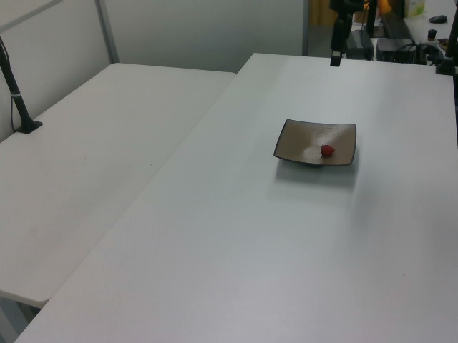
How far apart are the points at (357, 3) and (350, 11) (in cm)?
2.2
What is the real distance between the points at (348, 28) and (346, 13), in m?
0.037
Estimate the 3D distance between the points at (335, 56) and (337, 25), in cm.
7.2
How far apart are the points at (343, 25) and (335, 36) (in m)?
0.028
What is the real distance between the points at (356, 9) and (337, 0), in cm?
4.4
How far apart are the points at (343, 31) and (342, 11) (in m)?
0.046
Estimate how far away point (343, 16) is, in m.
0.936
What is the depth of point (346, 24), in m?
0.915
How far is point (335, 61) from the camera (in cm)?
97.6
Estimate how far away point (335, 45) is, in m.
0.942
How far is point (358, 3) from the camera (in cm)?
92.3
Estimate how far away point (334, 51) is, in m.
0.964
